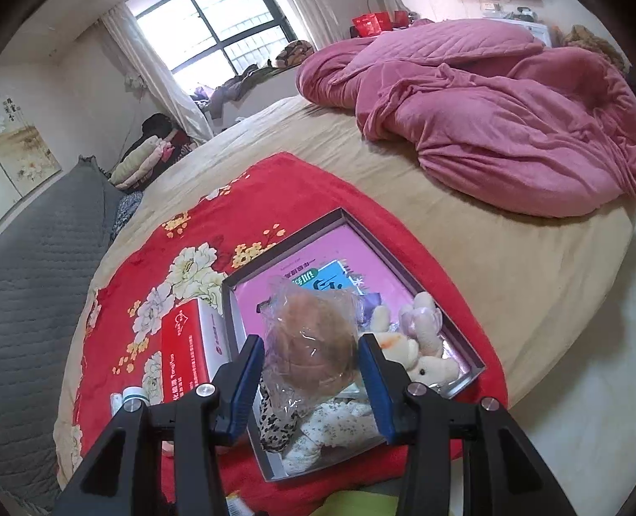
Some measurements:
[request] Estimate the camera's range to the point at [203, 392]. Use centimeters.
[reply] 7.0 centimeters
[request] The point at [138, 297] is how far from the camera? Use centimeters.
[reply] 54.2 centimeters
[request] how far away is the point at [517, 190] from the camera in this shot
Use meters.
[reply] 0.263 meters
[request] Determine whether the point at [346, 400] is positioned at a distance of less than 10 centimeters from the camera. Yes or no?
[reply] no
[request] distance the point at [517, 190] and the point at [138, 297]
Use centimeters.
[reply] 81.5 centimeters
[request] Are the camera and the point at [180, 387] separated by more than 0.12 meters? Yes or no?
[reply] yes
